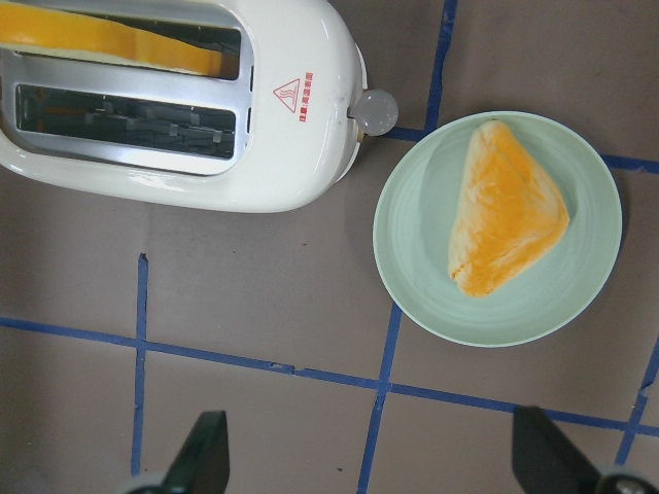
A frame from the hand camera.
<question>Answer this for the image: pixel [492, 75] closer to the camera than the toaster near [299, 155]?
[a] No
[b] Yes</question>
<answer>a</answer>
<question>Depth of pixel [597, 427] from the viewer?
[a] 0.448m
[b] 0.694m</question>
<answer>a</answer>
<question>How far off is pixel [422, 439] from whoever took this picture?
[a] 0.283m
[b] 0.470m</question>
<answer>b</answer>
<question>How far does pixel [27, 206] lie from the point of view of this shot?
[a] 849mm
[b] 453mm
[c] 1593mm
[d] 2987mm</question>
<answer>b</answer>
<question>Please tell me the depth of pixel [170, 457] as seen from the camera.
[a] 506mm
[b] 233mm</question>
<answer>a</answer>
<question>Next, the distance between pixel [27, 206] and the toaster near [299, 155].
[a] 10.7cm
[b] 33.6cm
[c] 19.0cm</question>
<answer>b</answer>
